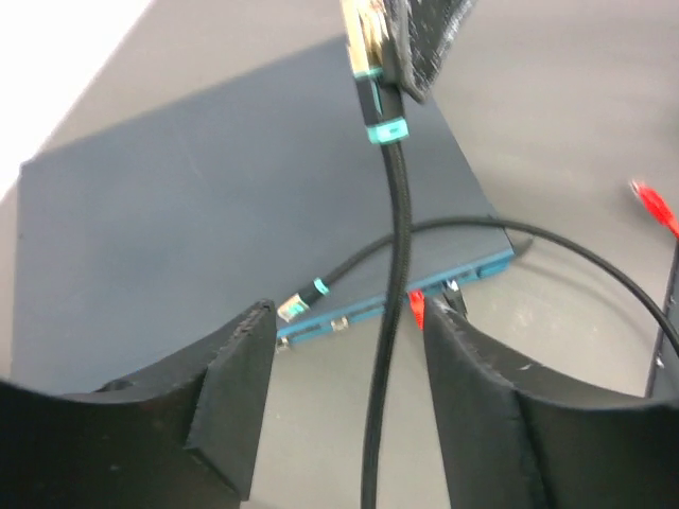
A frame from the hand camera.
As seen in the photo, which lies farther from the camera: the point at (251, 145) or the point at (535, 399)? The point at (251, 145).
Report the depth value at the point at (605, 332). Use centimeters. 32.4 cm.
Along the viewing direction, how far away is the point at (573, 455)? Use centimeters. 5.3 cm.
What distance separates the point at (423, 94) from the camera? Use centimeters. 13.1 cm.
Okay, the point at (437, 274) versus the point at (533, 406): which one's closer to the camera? The point at (533, 406).
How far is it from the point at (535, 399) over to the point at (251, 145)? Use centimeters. 39.0 cm.
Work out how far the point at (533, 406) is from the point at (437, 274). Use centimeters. 27.0 cm.
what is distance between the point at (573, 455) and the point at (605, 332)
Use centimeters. 32.5 cm.
